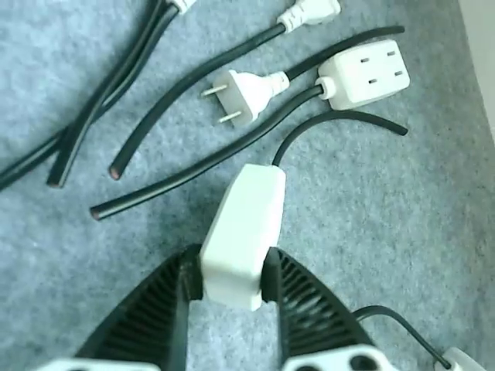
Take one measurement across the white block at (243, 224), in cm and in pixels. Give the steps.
Actual span ~ 5.2 cm
Endpoints: (224, 304), (259, 165)
Span in pixels = sqrt((259 - 224)**2 + (304 - 165)**2) = 143 px
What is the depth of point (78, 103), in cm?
12.9
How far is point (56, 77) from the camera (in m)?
0.126
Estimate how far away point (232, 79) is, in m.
0.148
